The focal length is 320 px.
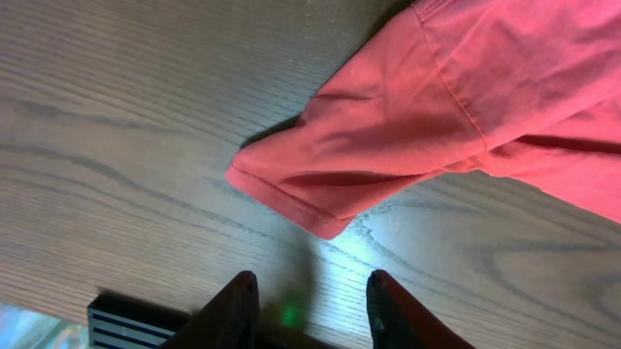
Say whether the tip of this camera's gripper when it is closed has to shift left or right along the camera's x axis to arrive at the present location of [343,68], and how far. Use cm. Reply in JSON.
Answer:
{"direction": "right", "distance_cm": 2.3}

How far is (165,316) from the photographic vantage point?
13.20 inches

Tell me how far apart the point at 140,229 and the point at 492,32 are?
335mm

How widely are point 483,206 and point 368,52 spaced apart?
0.152 metres

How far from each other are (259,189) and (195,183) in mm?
62

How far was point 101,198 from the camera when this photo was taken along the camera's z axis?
295 millimetres

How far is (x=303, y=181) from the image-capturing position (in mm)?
246

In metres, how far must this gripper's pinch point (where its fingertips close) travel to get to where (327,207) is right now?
0.134

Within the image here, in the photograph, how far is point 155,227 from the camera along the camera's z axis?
29.9cm

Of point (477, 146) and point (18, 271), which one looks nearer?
point (477, 146)

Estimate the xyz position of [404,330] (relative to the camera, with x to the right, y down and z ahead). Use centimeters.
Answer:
(1.8, 3.1, 6.2)

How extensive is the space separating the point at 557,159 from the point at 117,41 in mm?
335

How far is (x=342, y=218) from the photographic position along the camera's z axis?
0.221 metres

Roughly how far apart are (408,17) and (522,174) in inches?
5.50

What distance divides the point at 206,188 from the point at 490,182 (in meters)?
0.234

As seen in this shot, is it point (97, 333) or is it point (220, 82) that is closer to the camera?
point (220, 82)

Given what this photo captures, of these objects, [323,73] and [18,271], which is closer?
[323,73]

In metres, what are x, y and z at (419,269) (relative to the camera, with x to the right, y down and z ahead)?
(0.095, 0.085, 0.279)

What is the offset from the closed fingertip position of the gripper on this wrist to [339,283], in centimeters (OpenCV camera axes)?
(2.6, 6.8, 20.0)

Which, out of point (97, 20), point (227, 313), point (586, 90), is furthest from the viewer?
point (97, 20)

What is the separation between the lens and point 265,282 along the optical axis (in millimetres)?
307

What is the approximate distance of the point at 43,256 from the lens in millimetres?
331

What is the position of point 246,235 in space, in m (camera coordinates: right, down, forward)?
(-0.060, 0.055, 0.289)

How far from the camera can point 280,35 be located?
0.736ft

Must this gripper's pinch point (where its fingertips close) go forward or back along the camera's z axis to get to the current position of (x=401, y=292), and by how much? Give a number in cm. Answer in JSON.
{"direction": "back", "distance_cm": 1.9}

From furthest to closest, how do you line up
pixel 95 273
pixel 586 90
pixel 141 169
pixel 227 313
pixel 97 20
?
pixel 95 273 → pixel 141 169 → pixel 97 20 → pixel 586 90 → pixel 227 313

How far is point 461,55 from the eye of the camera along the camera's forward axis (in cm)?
21.3
